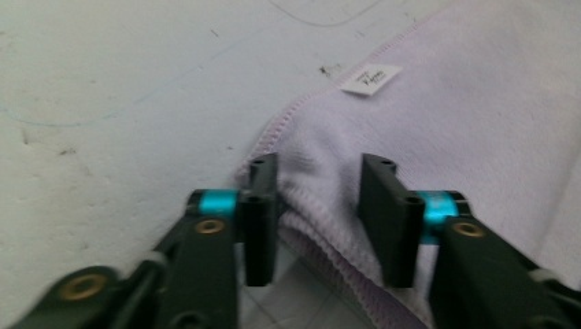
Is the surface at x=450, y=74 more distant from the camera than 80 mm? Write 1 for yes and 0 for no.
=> 1
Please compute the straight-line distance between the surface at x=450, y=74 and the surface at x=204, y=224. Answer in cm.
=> 15.2 cm or so.
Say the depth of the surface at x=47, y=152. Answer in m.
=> 0.103 m from the camera.
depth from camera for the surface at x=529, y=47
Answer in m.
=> I'd say 0.187 m.
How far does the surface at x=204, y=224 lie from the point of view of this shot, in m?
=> About 0.065 m from the camera.
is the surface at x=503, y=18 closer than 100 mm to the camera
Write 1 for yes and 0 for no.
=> 0
